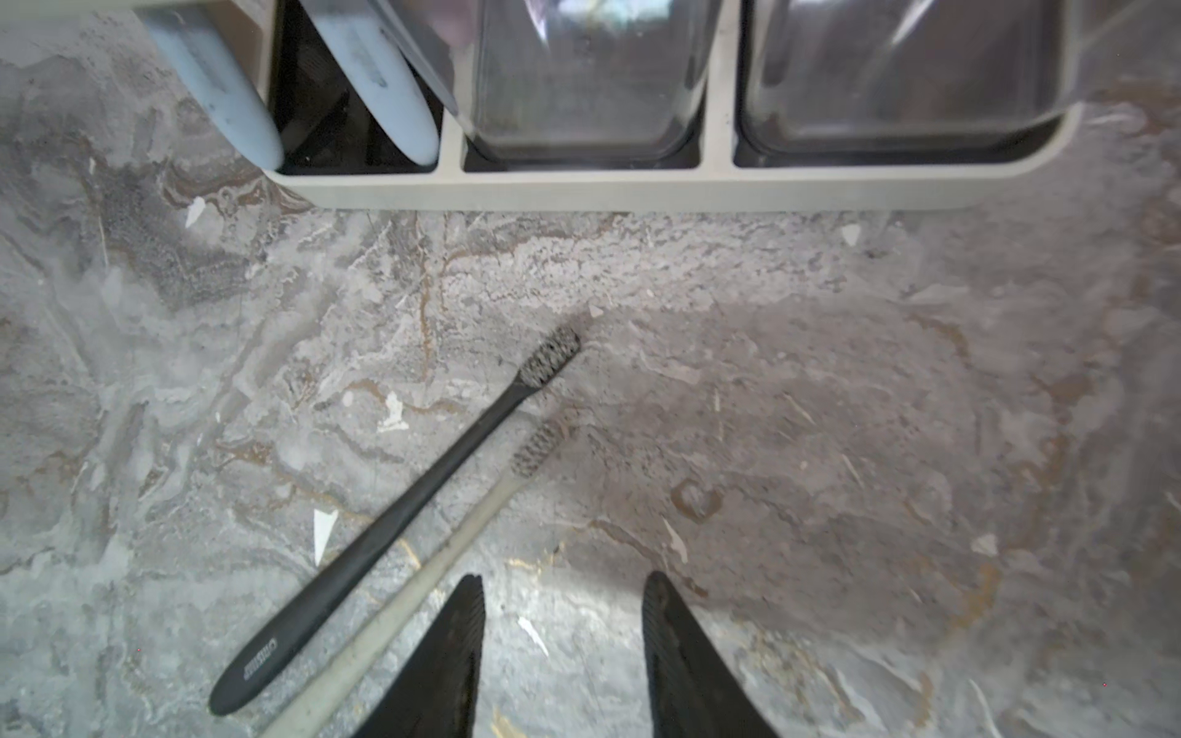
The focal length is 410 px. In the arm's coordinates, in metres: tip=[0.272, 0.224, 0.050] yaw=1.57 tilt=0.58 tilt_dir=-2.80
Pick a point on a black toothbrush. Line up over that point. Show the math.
Black toothbrush: at (285, 634)
Where the gripper would land: (595, 542)
Error right in the image: about -0.112 m
Error up in the image: about -0.037 m
Image right, in the arm's axes = (cos(yaw), sin(yaw)) = (cos(1.57), sin(1.57)) = (0.001, 1.000)
Image up, in the arm's axes = (-sin(yaw), cos(yaw)) = (-1.000, 0.001)
Move = error right * image right + error up * image up = -0.112 * (0.001, 1.000) + (-0.037) * (-1.000, 0.001) = (0.037, -0.112) m
Target = tip + move = (0.272, 0.224) + (0.037, -0.112) = (0.309, 0.112) m
Length of the move = sqrt(0.037^2 + (-0.112)^2) = 0.118 m
Lined up already (within 0.02 m)? 0.118 >= 0.02, so no
